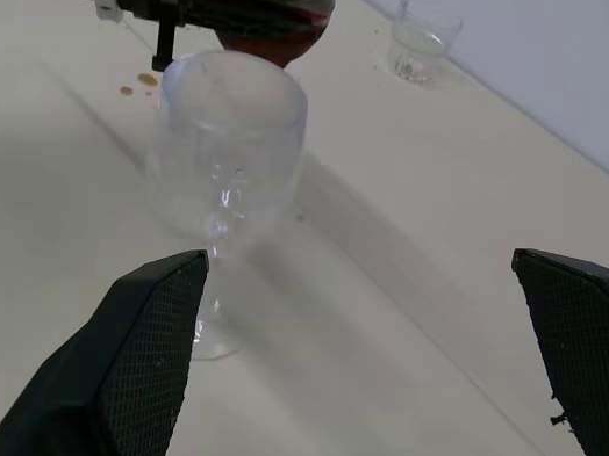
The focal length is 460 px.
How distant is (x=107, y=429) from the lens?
0.060 m

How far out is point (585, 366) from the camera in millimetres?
77

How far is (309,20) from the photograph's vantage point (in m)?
0.224

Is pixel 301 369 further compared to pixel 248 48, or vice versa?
pixel 301 369

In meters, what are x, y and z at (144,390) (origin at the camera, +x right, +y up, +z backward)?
(-0.024, -0.025, -0.070)

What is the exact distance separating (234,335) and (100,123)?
226 millimetres

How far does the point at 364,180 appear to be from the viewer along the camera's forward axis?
434 mm

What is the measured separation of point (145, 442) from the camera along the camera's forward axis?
70 millimetres

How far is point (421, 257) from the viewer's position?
1.277 ft

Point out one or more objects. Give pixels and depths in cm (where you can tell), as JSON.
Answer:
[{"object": "short clear tumbler", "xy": [423, 41]}, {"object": "bottle", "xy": [280, 0], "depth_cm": 21.5}, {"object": "wine glass", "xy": [227, 163]}]

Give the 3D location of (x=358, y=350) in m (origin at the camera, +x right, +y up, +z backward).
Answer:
(0.037, -0.085, -0.318)

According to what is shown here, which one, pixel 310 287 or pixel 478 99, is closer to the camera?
pixel 310 287

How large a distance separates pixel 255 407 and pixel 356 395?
0.217ft

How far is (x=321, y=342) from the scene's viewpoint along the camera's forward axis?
31.5 centimetres

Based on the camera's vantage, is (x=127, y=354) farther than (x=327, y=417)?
No

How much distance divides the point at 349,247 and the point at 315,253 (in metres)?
0.031

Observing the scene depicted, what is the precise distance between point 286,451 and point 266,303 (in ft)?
0.321

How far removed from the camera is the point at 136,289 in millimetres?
75
